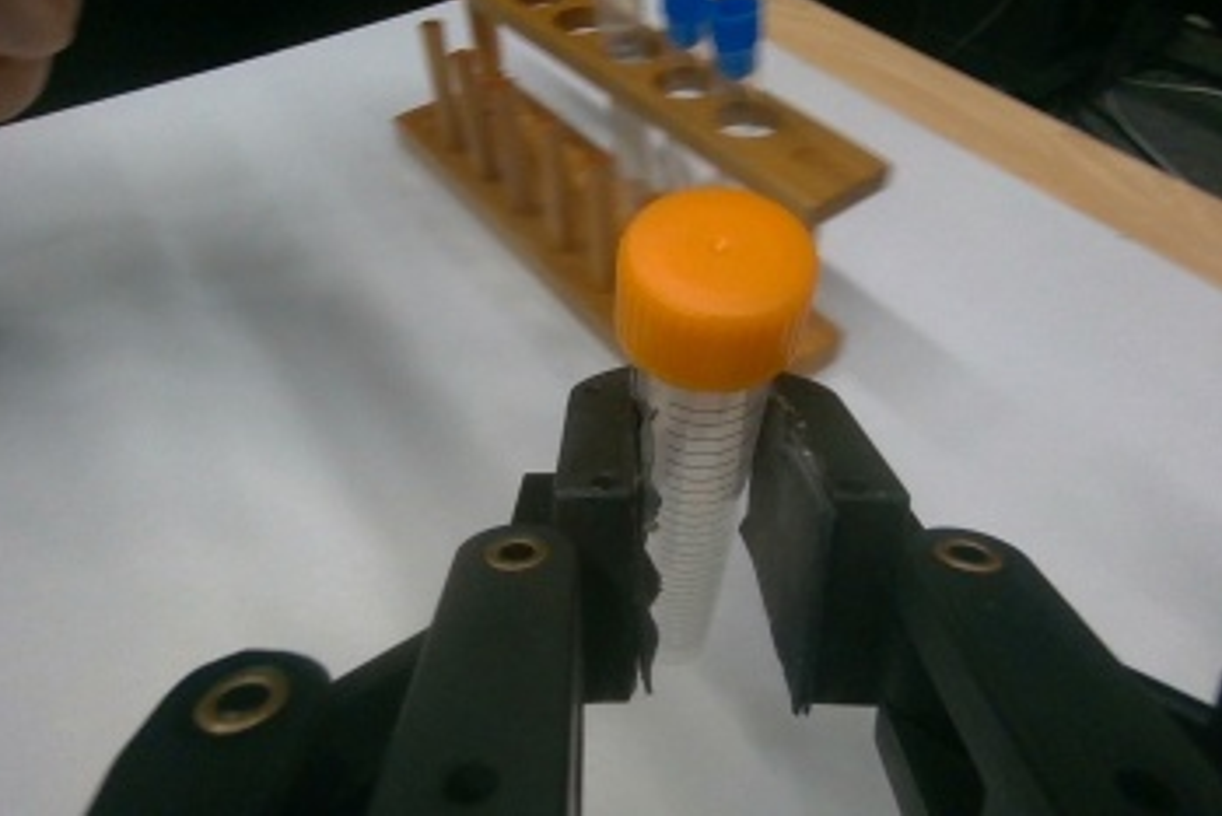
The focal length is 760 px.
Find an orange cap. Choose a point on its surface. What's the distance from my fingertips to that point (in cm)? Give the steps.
Where the fingertips would meet: at (682, 439), depth ≈ 11.2 cm
Orange cap: at (719, 264), depth ≈ 6.4 cm
Ahead = object depth - fingertip depth = 6.4 - 11.2 = -4.8 cm
Right of the fingertips ≈ -0.1 cm
Down from the fingertips ≈ -1.8 cm
Straight-line distance = √(ahead² + right² + down²) = √((-4.8)² + (-0.1)² + (-1.8)²) = 5.1 cm
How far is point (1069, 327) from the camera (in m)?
0.30
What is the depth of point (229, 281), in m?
0.33
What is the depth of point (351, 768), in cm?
6.1
